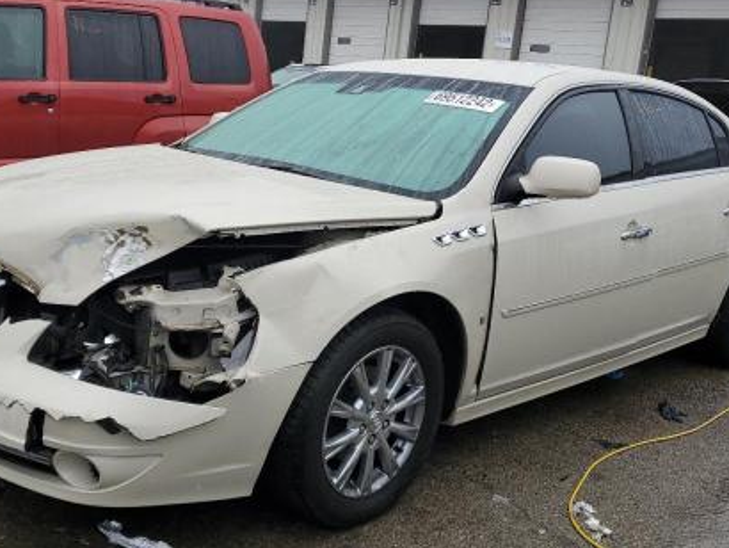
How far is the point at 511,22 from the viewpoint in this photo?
58.8 feet

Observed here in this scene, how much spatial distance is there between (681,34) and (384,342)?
1570cm

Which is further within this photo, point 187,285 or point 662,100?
point 662,100

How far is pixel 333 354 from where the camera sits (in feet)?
9.86

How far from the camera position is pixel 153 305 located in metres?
2.78

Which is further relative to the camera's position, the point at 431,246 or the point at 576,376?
the point at 576,376

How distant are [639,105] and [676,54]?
16.3 meters

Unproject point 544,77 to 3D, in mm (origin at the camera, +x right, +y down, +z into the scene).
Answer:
(770, -841, 4095)

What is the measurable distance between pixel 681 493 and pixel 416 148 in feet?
5.77

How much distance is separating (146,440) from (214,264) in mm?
676

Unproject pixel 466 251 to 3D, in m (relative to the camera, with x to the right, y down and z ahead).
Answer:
(0.37, -0.08, 3.45)

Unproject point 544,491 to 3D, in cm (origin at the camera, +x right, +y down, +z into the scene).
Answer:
(71, 86, 374)

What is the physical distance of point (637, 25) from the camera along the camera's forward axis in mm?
16183

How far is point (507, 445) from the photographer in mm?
4156

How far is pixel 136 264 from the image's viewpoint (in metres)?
2.82

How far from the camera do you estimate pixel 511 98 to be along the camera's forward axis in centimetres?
394

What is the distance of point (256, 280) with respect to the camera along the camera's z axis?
287cm

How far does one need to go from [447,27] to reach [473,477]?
16556mm

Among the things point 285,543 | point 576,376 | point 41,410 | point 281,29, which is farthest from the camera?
point 281,29

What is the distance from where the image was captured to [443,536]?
3313 mm

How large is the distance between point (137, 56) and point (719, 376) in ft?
14.3

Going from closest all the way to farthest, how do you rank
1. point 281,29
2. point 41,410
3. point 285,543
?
point 41,410, point 285,543, point 281,29

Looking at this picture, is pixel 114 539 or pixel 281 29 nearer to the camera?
pixel 114 539
